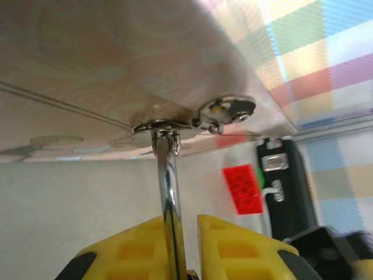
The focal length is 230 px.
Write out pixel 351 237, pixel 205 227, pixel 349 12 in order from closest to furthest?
pixel 205 227
pixel 351 237
pixel 349 12

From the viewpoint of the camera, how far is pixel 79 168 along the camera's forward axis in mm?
112

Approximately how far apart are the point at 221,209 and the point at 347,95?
0.551 meters

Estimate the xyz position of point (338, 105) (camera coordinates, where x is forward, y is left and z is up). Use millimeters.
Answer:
(625, -430, 98)

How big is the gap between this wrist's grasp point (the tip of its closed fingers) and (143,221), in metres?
0.057

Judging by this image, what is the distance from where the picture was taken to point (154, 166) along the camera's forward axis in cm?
16.3

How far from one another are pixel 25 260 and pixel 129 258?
44mm

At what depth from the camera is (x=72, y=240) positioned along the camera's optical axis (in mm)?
101

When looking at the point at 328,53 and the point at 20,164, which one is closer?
the point at 20,164

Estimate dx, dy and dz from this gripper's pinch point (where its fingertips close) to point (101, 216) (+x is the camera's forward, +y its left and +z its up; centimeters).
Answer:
(2.4, 4.3, -0.3)

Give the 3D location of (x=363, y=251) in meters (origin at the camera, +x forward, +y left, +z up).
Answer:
(0.167, -0.133, -0.081)

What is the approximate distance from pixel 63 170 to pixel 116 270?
63 millimetres

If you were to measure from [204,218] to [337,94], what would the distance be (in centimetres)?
65.7

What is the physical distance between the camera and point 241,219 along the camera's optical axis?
291mm

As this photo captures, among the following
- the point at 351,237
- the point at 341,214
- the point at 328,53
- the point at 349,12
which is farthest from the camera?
the point at 341,214

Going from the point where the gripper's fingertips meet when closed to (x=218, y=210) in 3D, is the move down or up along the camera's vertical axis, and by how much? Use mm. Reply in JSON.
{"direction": "down", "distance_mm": 38}

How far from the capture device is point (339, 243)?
0.178 metres

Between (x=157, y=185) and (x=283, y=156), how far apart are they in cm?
30.9

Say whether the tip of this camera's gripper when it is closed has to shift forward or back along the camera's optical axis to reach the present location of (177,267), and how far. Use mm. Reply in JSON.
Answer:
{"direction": "back", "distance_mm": 33}

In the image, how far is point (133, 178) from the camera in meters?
0.143

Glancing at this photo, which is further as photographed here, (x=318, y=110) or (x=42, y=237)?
(x=318, y=110)

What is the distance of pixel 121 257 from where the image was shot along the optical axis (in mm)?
68

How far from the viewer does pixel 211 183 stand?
0.238 m

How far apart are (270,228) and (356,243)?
0.752ft

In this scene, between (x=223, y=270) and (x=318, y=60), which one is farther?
(x=318, y=60)

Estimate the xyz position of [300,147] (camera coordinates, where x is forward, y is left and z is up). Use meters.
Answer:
(0.741, -0.382, -0.021)

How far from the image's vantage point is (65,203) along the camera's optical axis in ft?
0.335
